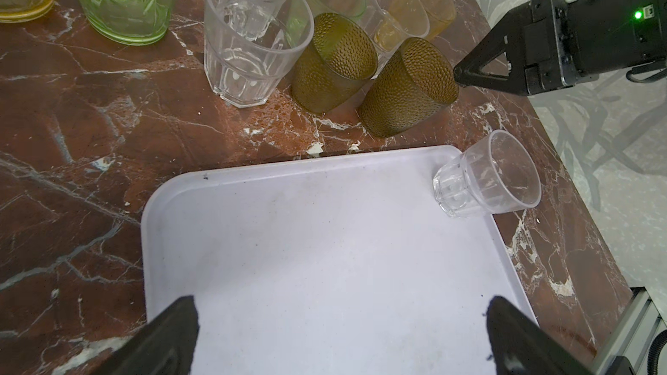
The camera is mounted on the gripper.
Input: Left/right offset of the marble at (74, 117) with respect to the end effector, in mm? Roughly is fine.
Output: left: 195 millimetres
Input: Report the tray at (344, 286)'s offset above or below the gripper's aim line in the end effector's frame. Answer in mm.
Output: down: 129 millimetres
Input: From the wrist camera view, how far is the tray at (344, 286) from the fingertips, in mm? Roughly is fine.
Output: 175 millimetres
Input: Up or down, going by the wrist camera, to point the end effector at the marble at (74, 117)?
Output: up
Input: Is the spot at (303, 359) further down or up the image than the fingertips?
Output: down
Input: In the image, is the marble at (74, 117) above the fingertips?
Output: yes
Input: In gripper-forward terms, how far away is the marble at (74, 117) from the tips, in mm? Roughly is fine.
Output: 139 millimetres
